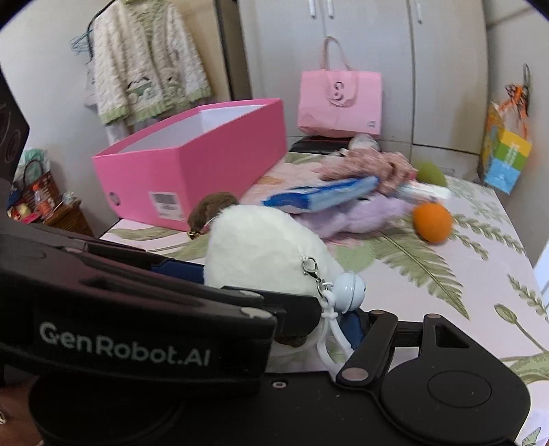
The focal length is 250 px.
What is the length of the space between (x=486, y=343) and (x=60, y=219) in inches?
43.73

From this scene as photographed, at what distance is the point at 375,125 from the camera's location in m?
0.65

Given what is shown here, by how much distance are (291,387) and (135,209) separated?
11.12 inches

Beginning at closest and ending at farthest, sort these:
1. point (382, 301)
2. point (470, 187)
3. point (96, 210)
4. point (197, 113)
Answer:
point (382, 301) → point (470, 187) → point (197, 113) → point (96, 210)

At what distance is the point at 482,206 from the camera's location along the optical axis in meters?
0.23

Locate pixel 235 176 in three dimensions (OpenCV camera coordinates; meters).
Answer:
(-0.046, -0.072, 0.272)

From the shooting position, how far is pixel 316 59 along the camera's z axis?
26.83 inches

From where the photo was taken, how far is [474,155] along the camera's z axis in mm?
676

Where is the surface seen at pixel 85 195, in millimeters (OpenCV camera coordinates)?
(-964, -236, 1001)

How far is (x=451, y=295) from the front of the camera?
6.10 inches

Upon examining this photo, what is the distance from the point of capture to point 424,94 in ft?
2.06

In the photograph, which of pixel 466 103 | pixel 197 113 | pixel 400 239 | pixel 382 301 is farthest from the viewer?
pixel 466 103

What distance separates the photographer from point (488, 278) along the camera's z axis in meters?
0.16

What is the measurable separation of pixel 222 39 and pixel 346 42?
1.272 ft

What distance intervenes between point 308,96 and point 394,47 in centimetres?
34.3

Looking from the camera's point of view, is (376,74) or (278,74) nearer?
(376,74)

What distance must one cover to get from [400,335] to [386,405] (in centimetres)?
4.7

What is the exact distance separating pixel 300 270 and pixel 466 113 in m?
0.91

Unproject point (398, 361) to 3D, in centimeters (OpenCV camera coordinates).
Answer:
(7.0, 6.9, 12.4)

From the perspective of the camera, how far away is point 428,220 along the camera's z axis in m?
0.19

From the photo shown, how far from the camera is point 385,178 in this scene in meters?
0.21

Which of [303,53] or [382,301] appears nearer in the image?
[382,301]

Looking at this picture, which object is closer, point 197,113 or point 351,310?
point 351,310
